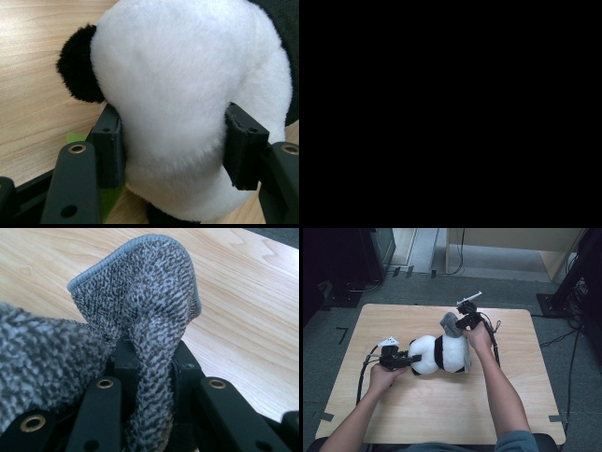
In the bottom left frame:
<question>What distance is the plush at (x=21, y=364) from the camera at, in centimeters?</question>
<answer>6.4 cm.</answer>
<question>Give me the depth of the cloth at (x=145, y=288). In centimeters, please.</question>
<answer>9.0 cm.</answer>
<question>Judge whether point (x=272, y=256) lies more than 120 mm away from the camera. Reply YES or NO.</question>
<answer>YES.</answer>
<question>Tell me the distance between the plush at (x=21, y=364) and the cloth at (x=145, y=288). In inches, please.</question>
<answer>2.3 in.</answer>
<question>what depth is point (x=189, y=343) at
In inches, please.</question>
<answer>8.6 in.</answer>
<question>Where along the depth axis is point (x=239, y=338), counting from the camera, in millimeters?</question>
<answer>216 mm.</answer>
